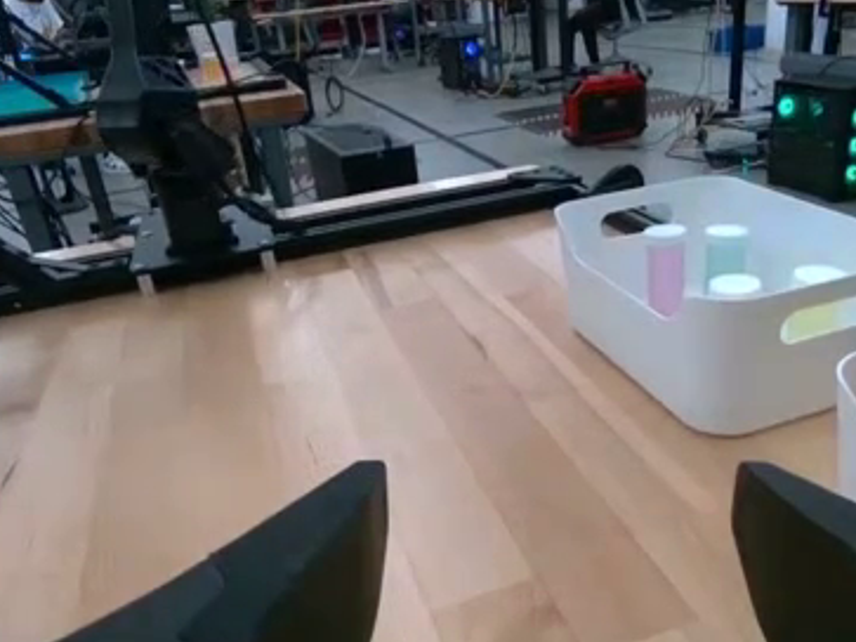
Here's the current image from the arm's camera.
sideways alignment to the white bin located at (x=736, y=381) (inches): 4.3 right
end effector to the white bin located at (x=736, y=381) axial (inches): 10.1
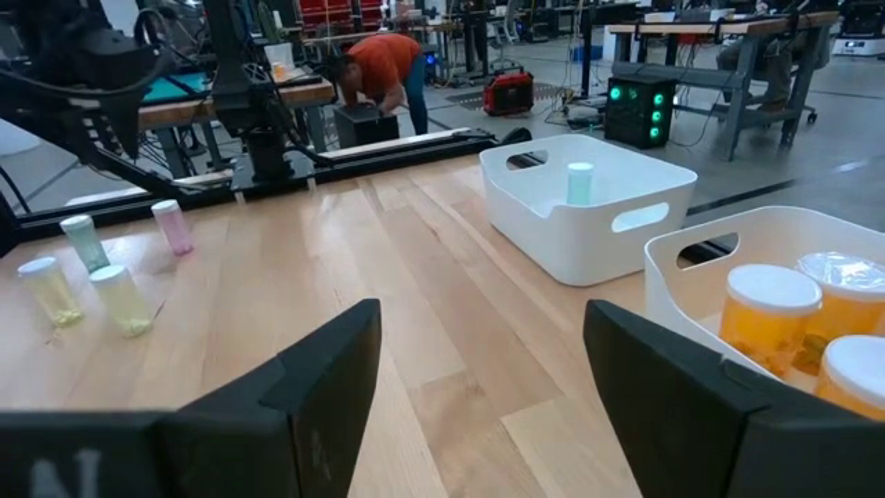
sideways alignment to the white bin located at (x=582, y=241) (inches): 4.2 right
end effector to the white bin located at (x=582, y=241) axial (inches): 10.0
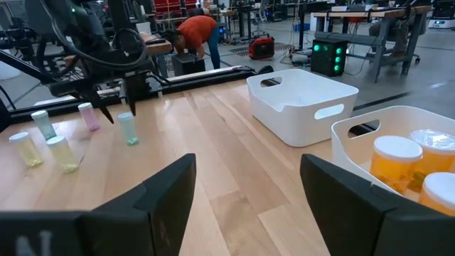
sideways alignment to the round white cap located at (x=439, y=180) (inches): 7.5 right
end effector to the white bin located at (x=299, y=106) axial (inches): 9.6
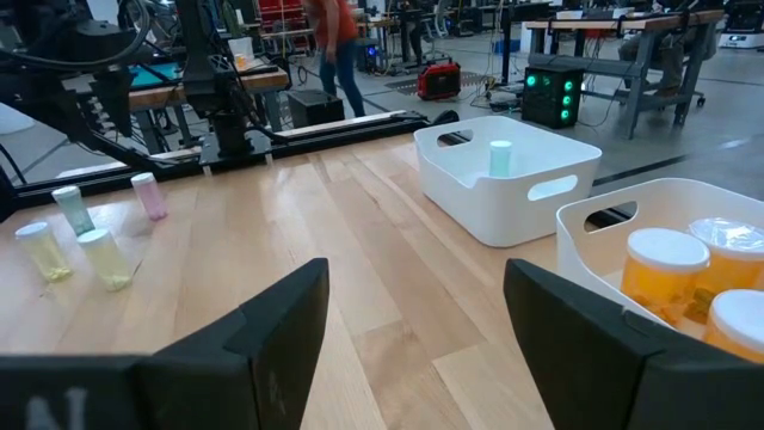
sideways alignment to the round white cap located at (x=666, y=250) (inches): 7.2 right
end effector to the white bin located at (x=503, y=208) axial (inches): 10.0
